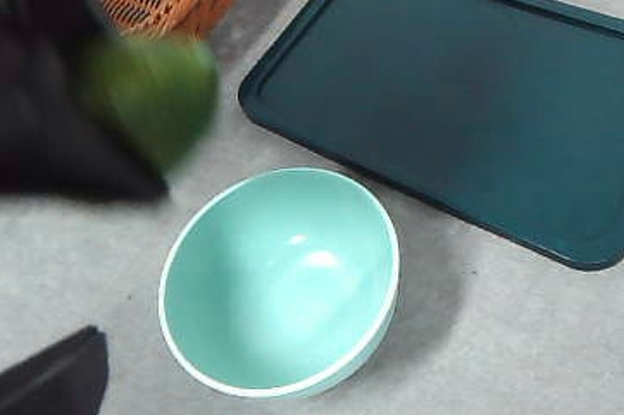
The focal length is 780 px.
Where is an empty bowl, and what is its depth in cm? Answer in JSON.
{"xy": [280, 281], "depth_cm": 42.6}
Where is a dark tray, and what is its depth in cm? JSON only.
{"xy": [483, 102], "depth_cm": 47.0}
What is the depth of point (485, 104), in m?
0.469
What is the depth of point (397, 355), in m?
0.399
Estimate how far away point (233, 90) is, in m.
0.519
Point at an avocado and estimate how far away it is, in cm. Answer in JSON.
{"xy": [152, 97], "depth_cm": 29.5}
